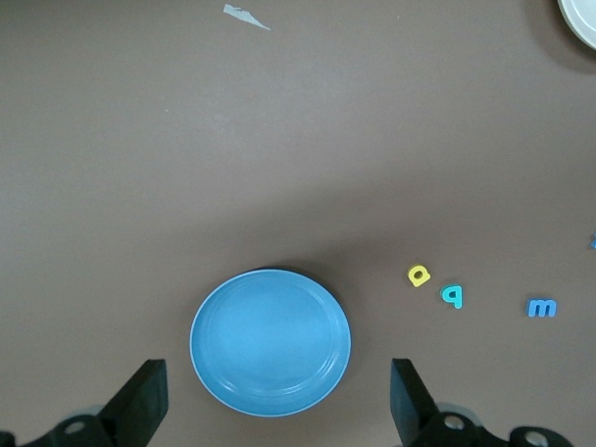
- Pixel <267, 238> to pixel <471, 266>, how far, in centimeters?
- Roughly 26.3 cm.
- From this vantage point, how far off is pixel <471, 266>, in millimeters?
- Roughly 480 mm.
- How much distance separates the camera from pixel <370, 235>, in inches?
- Roughly 18.5 in.
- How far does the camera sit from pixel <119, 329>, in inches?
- Roughly 19.0 in.
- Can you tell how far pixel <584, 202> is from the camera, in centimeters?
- Roughly 46.8 cm.
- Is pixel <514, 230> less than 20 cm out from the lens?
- No.
